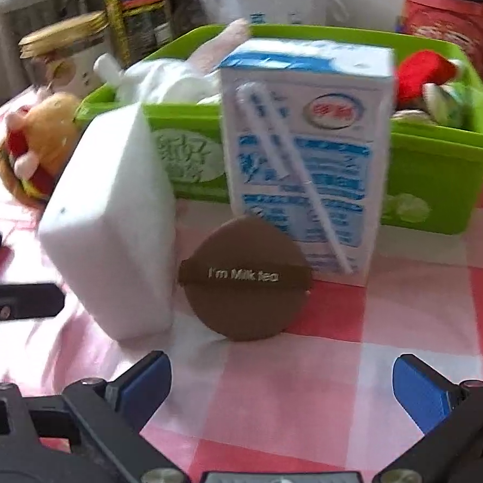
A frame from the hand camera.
Starting at the sponge and applying the offset to the puff twice, on which side of the puff do you land, left or right?
Answer: right
For the shortest reach from an image edge to the sponge, should the arm enter from the left or right edge?
Answer: left
Which way should the hamburger slide to reach the nearer side edge of the photo, left or right?
Answer: left
Suppose I rotate this shot 90° clockwise to make it portrait. Will the hamburger sit lower or higher in the frame than the puff?
Answer: higher
In pixel coordinates where y counts downward from the top row, which of the hamburger or the puff has the smaller y value?
Answer: the hamburger
